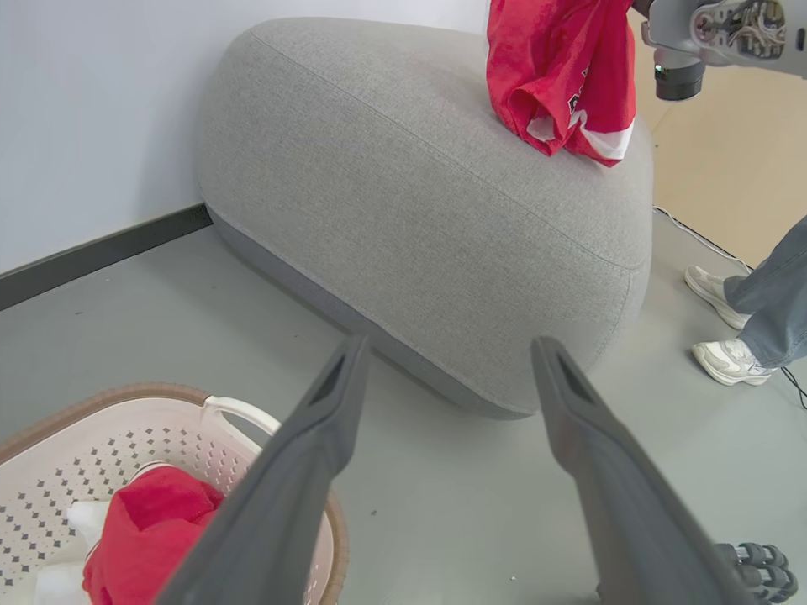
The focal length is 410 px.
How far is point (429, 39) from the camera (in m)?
0.586
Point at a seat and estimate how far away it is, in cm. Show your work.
Position in the image: (424, 192)
Opposite edges: (211, 77), (637, 313)
Apparent size = sqrt((637 - 211)^2 + (313 - 77)^2) = 487 px
Physical size: about 52.5 cm
Depth = focal length * physical size / apparent size = 410 * 52.5 / 487 = 44.2 cm
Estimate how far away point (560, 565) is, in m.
0.494
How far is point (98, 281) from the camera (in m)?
0.496
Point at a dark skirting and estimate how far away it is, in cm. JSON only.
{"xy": [62, 270], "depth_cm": 46.7}
